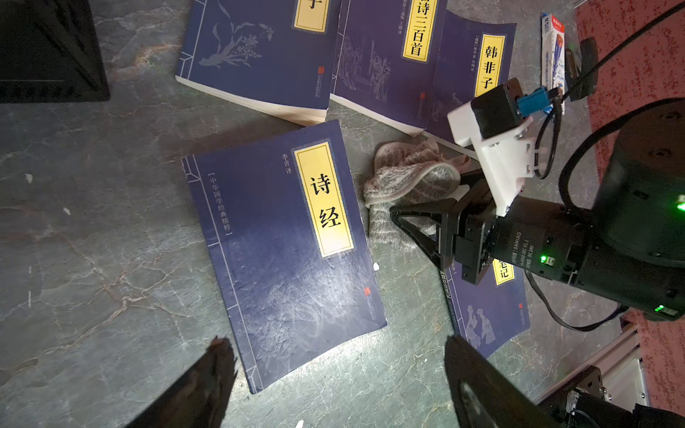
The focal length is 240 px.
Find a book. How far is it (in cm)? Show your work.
Location: (272, 189)
Edge pixels: (259, 141), (322, 353)
Apparent span = √((322 − 259)² + (353 − 141)²) = 221 px
Actual span ≈ 18.2 cm
Distance = focal length × actual span / apparent span = 240 × 18.2 / 221 = 19.8 cm
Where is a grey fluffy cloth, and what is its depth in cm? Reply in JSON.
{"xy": [415, 176], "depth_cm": 26.4}
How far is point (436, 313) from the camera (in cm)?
30.7
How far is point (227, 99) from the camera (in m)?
0.224
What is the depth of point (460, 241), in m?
0.218
